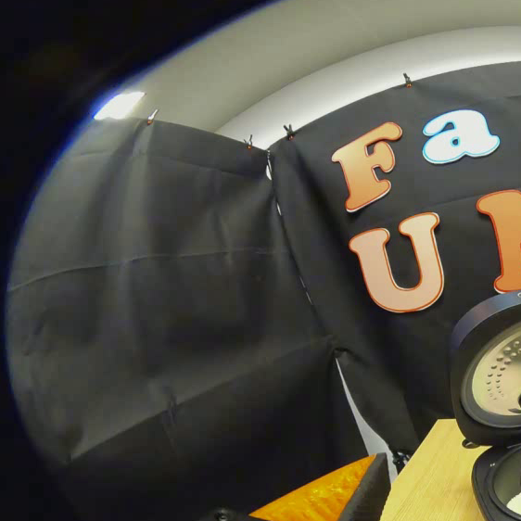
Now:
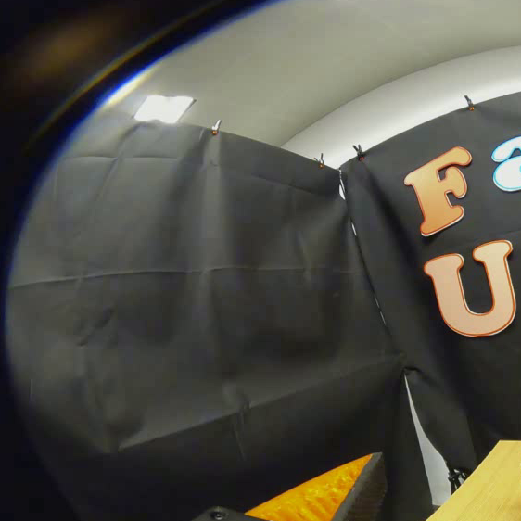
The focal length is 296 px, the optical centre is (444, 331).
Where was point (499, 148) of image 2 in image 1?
[431, 123]
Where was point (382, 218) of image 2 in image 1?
[308, 196]
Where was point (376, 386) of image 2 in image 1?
[307, 370]
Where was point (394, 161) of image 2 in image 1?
[323, 139]
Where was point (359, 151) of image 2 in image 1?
[289, 131]
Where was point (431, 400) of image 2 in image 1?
[365, 381]
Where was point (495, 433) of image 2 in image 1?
[434, 412]
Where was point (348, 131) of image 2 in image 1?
[282, 113]
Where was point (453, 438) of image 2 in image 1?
[392, 419]
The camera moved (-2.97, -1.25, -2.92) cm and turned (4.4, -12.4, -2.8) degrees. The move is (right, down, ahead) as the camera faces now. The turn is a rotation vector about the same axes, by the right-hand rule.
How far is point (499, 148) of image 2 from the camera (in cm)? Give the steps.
In image 1: (431, 123)
Lens distortion: too large to triangulate
Depth by eye ≈ 80.8 cm
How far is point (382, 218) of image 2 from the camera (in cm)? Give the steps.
In image 1: (308, 196)
Lens distortion: too large to triangulate
Depth by eye ≈ 110.9 cm
